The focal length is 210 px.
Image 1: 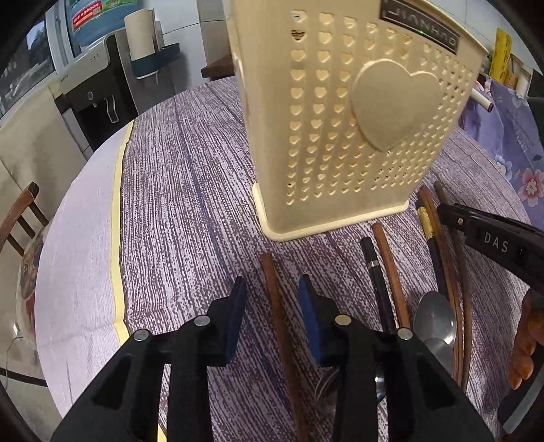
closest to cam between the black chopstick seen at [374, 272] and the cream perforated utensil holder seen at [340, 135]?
cream perforated utensil holder

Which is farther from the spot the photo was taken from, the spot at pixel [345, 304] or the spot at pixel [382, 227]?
spot at pixel [382, 227]

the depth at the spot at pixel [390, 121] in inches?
3.0

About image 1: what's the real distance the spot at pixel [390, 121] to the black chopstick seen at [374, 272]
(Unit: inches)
3.7

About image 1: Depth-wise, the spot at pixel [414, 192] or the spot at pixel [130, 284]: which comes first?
spot at pixel [130, 284]

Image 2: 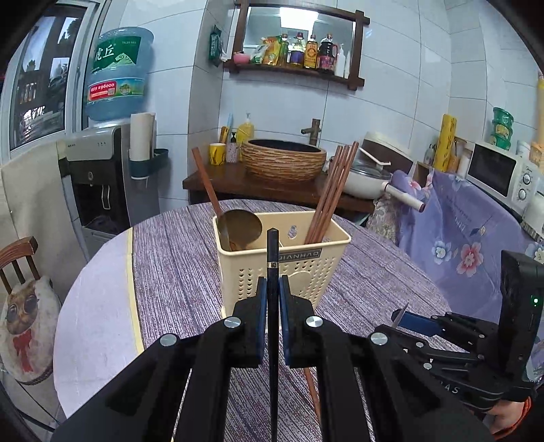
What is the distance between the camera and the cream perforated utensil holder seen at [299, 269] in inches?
8.3

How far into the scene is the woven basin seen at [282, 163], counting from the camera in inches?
29.6

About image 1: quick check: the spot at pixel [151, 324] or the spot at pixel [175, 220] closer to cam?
spot at pixel [151, 324]

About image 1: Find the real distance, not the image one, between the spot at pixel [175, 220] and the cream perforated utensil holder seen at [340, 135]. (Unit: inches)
5.3

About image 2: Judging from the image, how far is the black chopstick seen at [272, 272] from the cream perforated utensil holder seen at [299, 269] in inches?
3.9

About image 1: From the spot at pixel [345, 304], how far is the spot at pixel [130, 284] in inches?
6.1

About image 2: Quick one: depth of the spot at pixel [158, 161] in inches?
25.8

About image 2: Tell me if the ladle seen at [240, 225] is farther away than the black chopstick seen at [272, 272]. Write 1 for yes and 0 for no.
1

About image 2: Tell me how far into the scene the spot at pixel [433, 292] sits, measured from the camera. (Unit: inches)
14.0

